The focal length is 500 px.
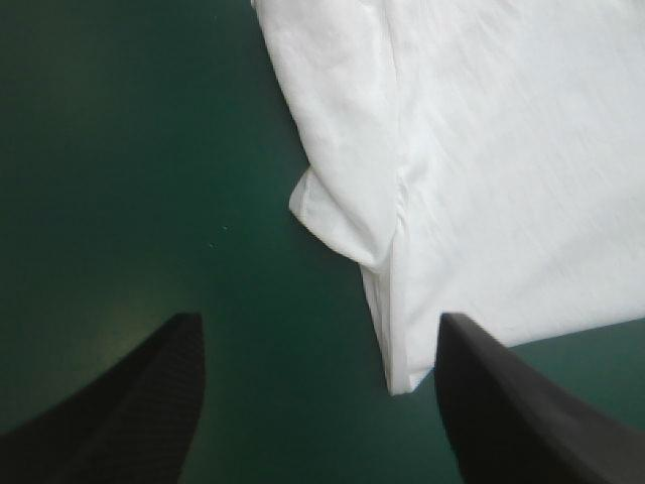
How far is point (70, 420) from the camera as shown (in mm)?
73

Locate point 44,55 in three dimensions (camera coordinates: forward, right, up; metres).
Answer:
(0.315, -0.171, 0.101)

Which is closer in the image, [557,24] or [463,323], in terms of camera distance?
[463,323]

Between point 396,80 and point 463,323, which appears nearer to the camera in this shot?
point 463,323

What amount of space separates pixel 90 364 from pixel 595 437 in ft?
0.96

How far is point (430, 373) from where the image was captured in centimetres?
28.6

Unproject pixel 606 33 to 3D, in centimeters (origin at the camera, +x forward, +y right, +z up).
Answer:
(29.3, 16.7, 10.7)

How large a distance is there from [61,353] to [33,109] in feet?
0.49

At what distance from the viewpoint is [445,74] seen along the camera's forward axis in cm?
29.7

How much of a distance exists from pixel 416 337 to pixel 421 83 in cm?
14.8

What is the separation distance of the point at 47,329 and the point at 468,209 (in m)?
0.26

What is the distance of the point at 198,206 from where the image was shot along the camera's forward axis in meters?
0.30

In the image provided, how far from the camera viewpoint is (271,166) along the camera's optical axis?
301 millimetres

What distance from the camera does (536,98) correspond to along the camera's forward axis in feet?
0.96

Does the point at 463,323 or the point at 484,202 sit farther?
the point at 484,202

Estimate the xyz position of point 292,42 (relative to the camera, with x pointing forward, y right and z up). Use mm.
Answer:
(285, -15, 99)

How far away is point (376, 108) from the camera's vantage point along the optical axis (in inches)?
11.09

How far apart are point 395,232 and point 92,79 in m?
0.21

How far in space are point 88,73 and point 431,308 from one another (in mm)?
253

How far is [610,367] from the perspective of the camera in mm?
280

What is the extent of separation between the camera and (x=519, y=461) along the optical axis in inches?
2.99
